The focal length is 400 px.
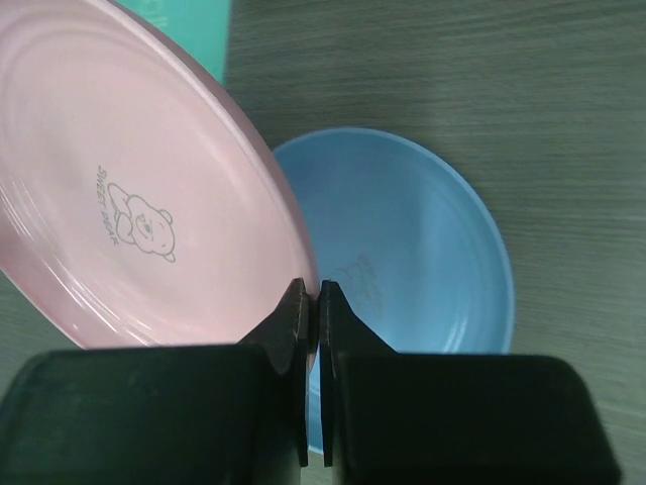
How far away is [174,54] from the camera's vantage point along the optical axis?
4.06 inches

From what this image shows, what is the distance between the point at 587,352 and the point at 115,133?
10.14 inches

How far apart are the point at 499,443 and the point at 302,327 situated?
75 millimetres

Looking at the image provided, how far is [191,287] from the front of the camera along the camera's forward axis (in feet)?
0.61

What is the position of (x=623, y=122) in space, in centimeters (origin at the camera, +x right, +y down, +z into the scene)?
(16.0, -6.4, 21.0)

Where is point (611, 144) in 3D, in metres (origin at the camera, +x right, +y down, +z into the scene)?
(0.155, -0.053, 0.212)

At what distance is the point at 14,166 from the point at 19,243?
0.04 meters

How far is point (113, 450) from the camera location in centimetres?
3.0

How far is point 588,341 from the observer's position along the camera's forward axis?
21.6 centimetres

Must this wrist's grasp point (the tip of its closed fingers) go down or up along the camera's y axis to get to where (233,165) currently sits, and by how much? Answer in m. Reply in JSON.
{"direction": "up", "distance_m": 0.044}

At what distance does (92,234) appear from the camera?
0.650ft

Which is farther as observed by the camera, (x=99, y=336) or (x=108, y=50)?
(x=99, y=336)

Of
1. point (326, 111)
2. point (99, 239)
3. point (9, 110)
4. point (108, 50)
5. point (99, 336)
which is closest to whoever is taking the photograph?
point (108, 50)

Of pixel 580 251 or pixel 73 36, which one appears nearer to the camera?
pixel 73 36

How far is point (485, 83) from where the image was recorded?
23.7 centimetres

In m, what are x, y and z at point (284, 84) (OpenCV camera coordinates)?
(-0.030, -0.116, 0.291)

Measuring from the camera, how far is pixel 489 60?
236mm

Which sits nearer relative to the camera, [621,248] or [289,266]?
[289,266]

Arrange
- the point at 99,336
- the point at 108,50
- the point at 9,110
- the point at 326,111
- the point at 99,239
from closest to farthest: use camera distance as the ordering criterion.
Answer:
the point at 108,50, the point at 9,110, the point at 99,239, the point at 99,336, the point at 326,111

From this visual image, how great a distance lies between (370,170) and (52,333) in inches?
14.34

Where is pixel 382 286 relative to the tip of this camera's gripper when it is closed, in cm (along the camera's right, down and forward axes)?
(3.9, 1.0, 9.8)

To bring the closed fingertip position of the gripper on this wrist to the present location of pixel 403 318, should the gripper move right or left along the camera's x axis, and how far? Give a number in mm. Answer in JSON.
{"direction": "right", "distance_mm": 51}

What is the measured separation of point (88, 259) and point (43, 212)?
3.1cm

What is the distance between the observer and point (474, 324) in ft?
0.72

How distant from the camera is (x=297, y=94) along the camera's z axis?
287mm

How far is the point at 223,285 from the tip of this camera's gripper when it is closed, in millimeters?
48

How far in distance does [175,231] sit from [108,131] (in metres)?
0.05
